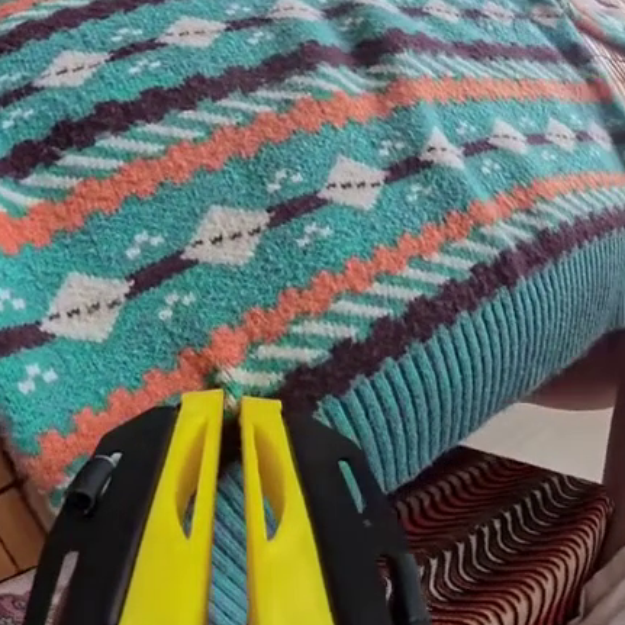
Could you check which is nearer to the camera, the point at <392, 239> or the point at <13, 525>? The point at <13, 525> is nearer the lens.
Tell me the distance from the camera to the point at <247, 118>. Roughly 22.0 cm.
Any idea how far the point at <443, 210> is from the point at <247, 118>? Estimated: 12.5 cm.
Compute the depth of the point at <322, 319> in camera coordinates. Around 20.5 cm.
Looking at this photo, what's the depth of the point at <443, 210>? The camera is 24.6 cm from the point at <443, 210>.
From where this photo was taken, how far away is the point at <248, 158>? The point at <248, 158> sits about 21.4 cm away.
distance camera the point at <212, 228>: It's about 19.9 cm away.
